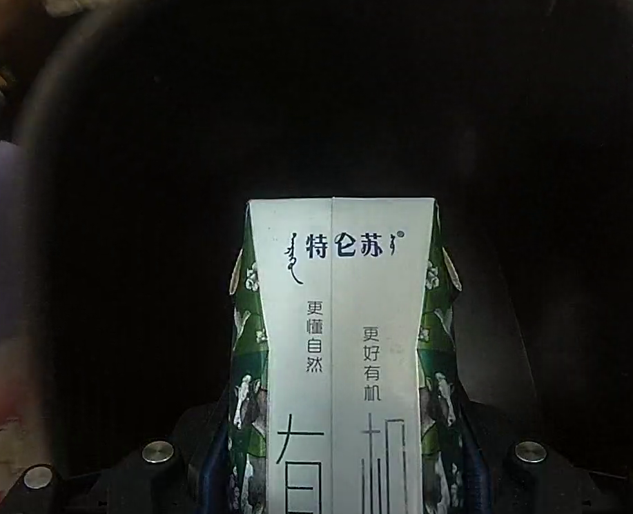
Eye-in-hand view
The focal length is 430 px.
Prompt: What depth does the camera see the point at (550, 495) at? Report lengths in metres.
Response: about 0.057 m

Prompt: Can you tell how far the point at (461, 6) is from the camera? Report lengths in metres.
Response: about 0.137 m

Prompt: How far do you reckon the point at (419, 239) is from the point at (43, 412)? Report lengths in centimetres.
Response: about 11.0 cm

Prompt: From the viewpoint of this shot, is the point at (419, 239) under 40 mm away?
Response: no

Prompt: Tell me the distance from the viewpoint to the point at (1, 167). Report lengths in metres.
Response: about 0.163 m

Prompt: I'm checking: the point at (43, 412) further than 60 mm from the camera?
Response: yes

